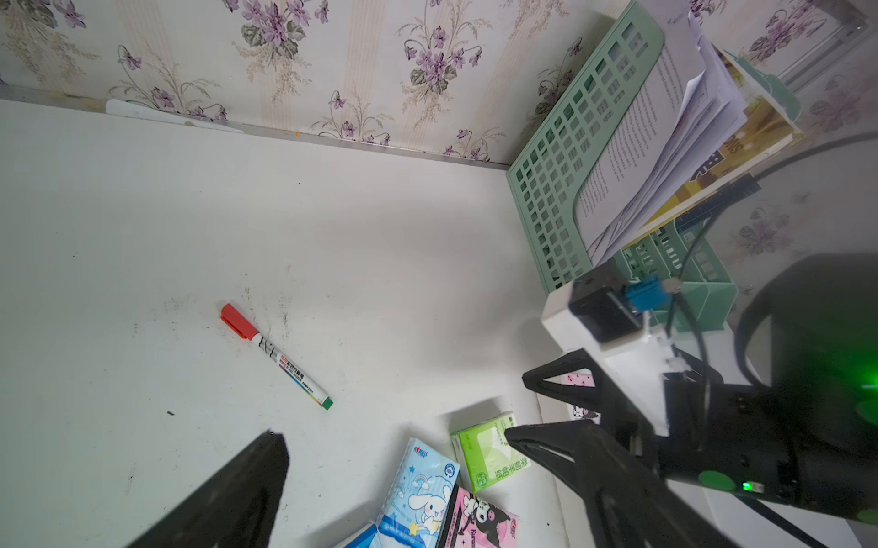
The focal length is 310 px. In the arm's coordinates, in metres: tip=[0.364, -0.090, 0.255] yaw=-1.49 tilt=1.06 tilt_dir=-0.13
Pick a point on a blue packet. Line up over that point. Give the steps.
Blue packet: pixel (416, 505)
Spot straight below the gripper: (343, 463)
Error right in the image ≈ 0.067 m
Error up in the image ≈ -0.030 m
Image right, in the arm's axes = (cos(yaw), sin(yaw)) = (cos(-1.49), sin(-1.49)) = (0.081, -0.997)
Image up, in the arm's axes = (-sin(yaw), cos(yaw)) = (0.997, 0.081)
Move = error right × image right + error up × image up = 0.067 × (0.081, -0.997) + (-0.030) × (0.997, 0.081) = (-0.024, -0.069) m
New position = tip + move = (0.364, -0.090) + (-0.024, -0.069) = (0.340, -0.159) m
Length of the move = √((-0.024)² + (-0.069)²) = 0.073 m
Lined up before the move (within 0.02 m)? 0.073 ≥ 0.02, so no
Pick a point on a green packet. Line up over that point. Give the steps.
Green packet: pixel (483, 448)
Spot straight below the gripper: (343, 463)
Error right in the image ≈ 0.140 m
Error up in the image ≈ 0.014 m
Image right, in the arm's axes = (cos(yaw), sin(yaw)) = (cos(-1.49), sin(-1.49)) = (0.081, -0.997)
Image up, in the arm's axes = (-sin(yaw), cos(yaw)) = (0.997, 0.081)
Move = error right × image right + error up × image up = 0.140 × (0.081, -0.997) + 0.014 × (0.997, 0.081) = (0.025, -0.138) m
New position = tip + move = (0.364, -0.090) + (0.025, -0.138) = (0.389, -0.228) m
Length of the move = √(0.025² + (-0.138)²) = 0.140 m
Lined up before the move (within 0.02 m)? 0.140 ≥ 0.02, so no
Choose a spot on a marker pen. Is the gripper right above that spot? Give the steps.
Marker pen: pixel (233, 318)
Spot straight below the gripper: (343, 463)
Error right in the image ≈ -0.126 m
Error up in the image ≈ 0.117 m
Image right, in the arm's axes = (cos(yaw), sin(yaw)) = (cos(-1.49), sin(-1.49)) = (0.081, -0.997)
Image up, in the arm's axes = (-sin(yaw), cos(yaw)) = (0.997, 0.081)
Move = error right × image right + error up × image up = -0.126 × (0.081, -0.997) + 0.117 × (0.997, 0.081) = (0.106, 0.135) m
New position = tip + move = (0.364, -0.090) + (0.106, 0.135) = (0.470, 0.045) m
Length of the move = √(0.106² + 0.135²) = 0.172 m
Lined up (within 0.02 m)? 0.172 ≥ 0.02, so no
